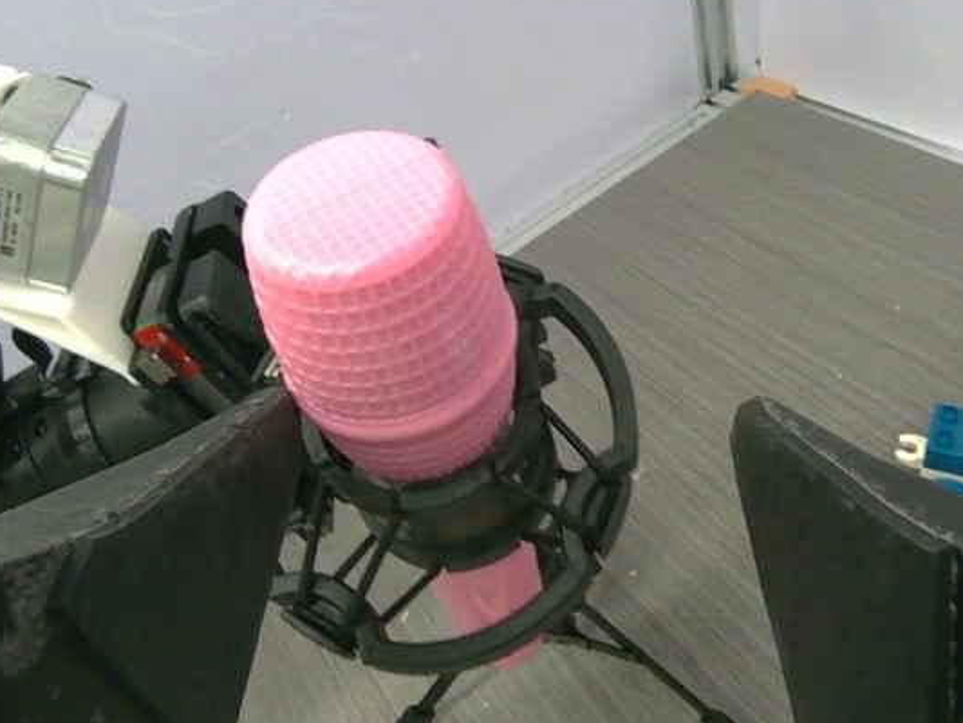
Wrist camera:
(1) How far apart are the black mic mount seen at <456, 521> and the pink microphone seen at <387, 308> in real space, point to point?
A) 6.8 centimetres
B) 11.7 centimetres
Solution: A
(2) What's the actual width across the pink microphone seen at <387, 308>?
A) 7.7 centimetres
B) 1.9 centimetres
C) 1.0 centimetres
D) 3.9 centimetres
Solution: D
